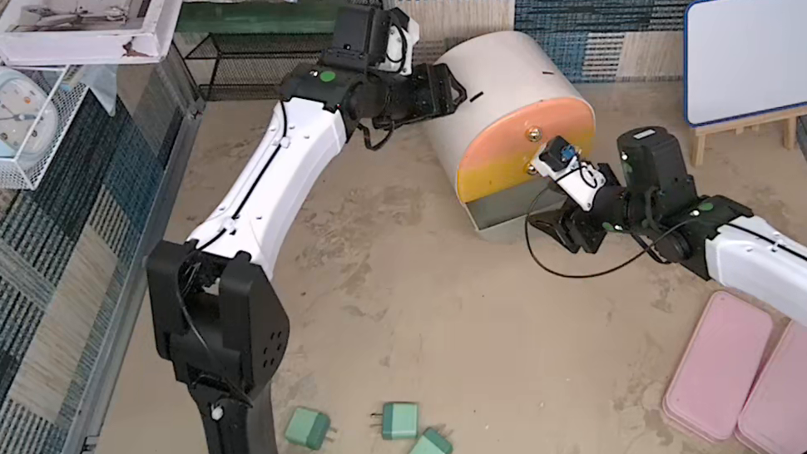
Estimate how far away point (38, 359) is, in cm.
82.5
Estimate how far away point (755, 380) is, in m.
0.856
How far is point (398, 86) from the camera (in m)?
0.753
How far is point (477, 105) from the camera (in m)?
0.892
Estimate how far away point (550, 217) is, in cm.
77.5
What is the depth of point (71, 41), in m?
0.714
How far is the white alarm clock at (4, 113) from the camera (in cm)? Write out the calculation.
Physical size: about 9.5 cm
Endpoints: (4, 68), (4, 158)
Size in pixels = 158 - 68 = 90 px
Focal length: about 630 px
Distance = focal length * physical size / size in pixels = 630 * 9.5 / 90 = 66.5 cm
